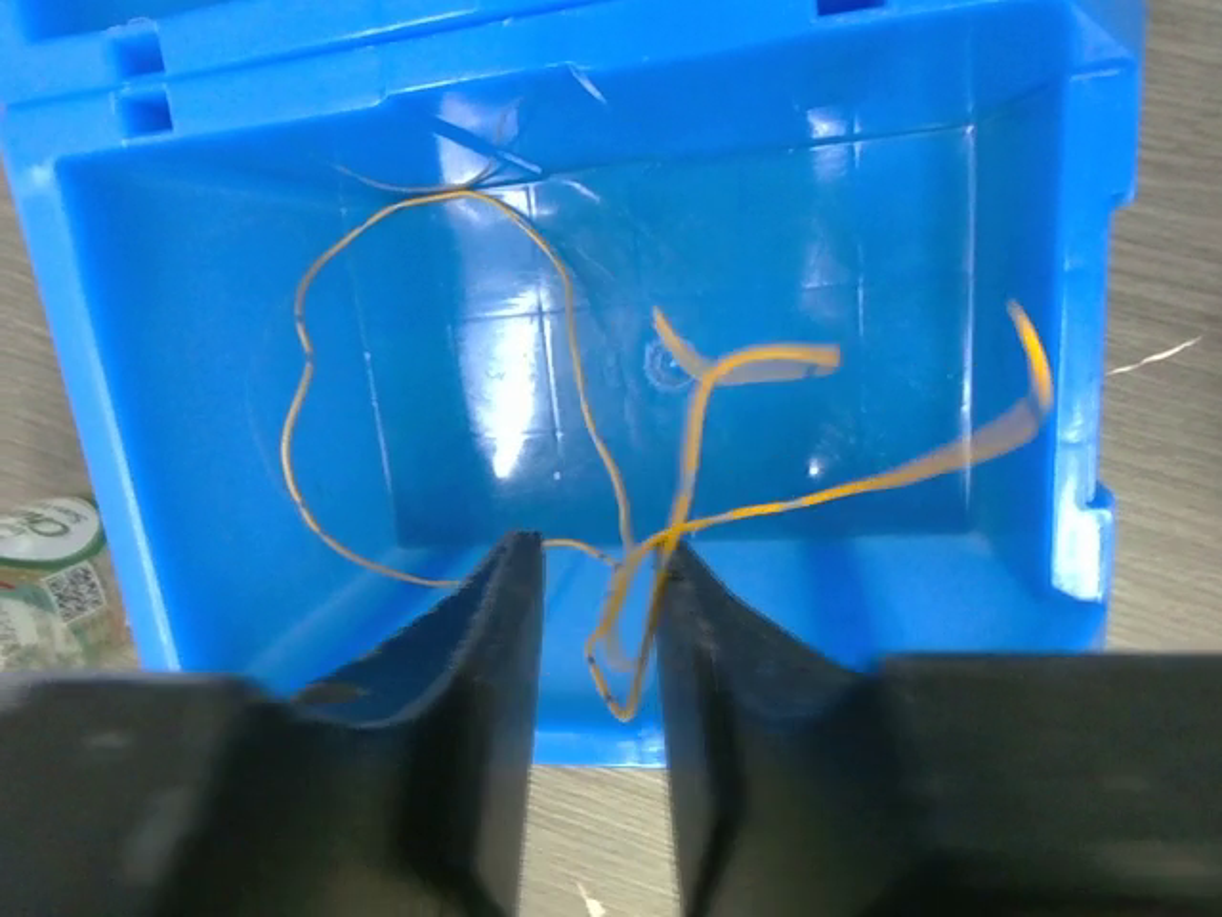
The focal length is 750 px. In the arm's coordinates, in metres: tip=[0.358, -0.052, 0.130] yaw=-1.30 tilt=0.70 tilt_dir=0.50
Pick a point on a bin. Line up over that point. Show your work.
Bin: pixel (189, 287)
Spot straight below the gripper: (662, 451)
Error right in the image ≈ -0.108 m
Error up in the image ≈ 0.054 m
Image right, in the arm's axes = (cos(yaw), sin(yaw)) = (cos(-1.30), sin(-1.30)) = (0.267, -0.964)
Image up, in the arm's axes = (-sin(yaw), cos(yaw)) = (0.964, 0.267)
Move = error right × image right + error up × image up = -0.108 × (0.267, -0.964) + 0.054 × (0.964, 0.267) = (0.023, 0.119) m
Goal = tip + move = (0.358, -0.052) + (0.023, 0.119) = (0.381, 0.067) m
Distance to move = √(0.023² + 0.119²) = 0.121 m
Lined up before moving (within 0.02 m)? 0.121 ≥ 0.02, so no
